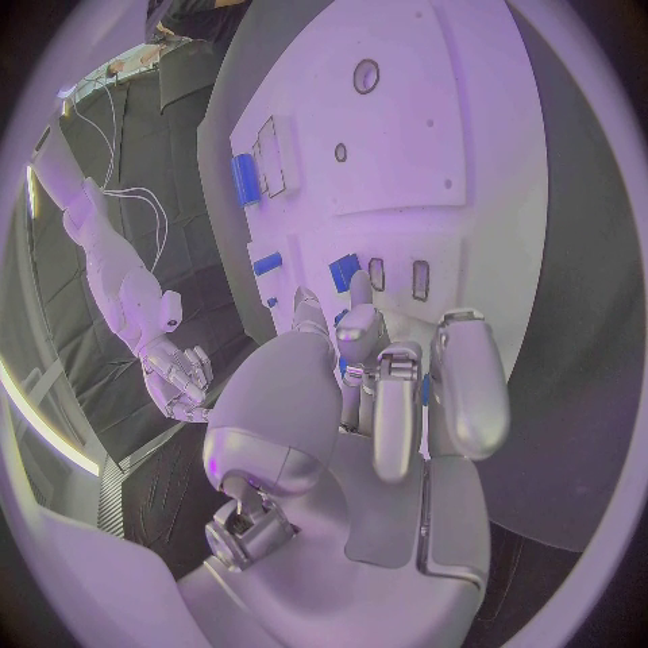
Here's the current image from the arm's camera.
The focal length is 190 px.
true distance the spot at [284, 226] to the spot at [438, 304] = 0.194 m
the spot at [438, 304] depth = 0.115 m
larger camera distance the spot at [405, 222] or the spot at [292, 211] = the spot at [292, 211]
